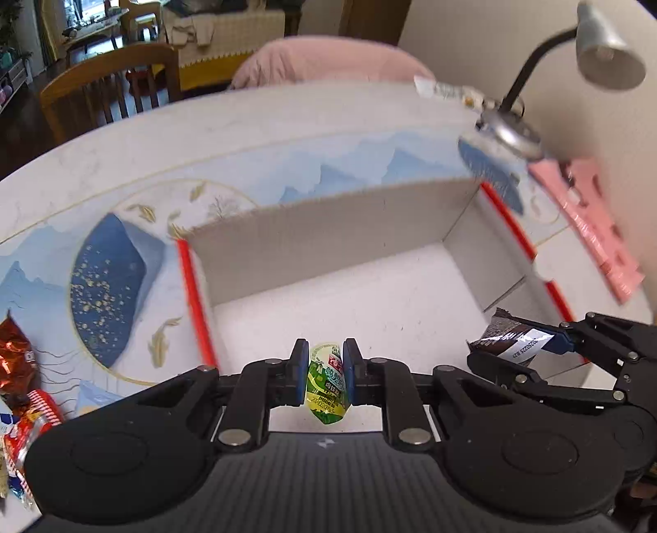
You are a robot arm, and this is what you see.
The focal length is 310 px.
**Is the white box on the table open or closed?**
Open

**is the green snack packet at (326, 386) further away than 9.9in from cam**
Nope.

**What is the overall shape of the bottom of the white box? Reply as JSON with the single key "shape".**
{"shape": "rectangular"}

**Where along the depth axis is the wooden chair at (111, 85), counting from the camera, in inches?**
~23.7in.

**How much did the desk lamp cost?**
The photo doesn't show what the lamp cost, so I can't tell.

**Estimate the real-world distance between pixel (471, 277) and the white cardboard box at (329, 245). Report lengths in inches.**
~6.8in.

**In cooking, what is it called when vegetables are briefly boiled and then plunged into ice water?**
Blanching

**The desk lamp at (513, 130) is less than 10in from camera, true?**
Nope.

